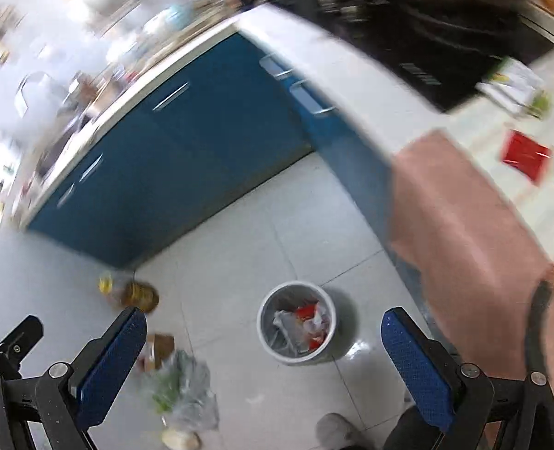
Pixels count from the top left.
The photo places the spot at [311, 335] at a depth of 87.3 centimetres.
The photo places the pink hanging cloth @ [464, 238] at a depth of 25.5 centimetres.
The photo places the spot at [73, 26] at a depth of 80.0 centimetres.
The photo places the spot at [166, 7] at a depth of 81.0 centimetres.
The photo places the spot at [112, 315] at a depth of 121.4 centimetres.
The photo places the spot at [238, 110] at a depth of 100.4 centimetres.
